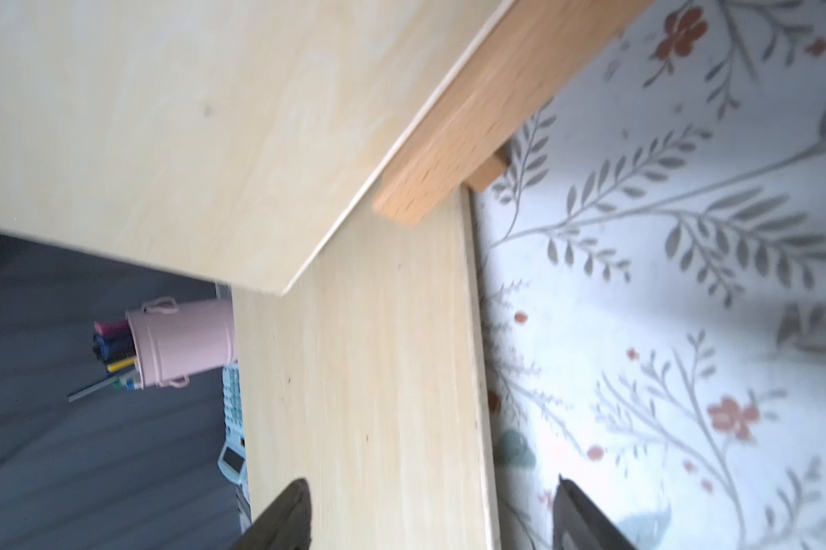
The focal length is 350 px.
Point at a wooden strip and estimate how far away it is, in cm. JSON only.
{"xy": [469, 122], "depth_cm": 10.2}
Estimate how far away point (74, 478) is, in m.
0.503
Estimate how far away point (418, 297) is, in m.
0.182
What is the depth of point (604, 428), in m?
0.142
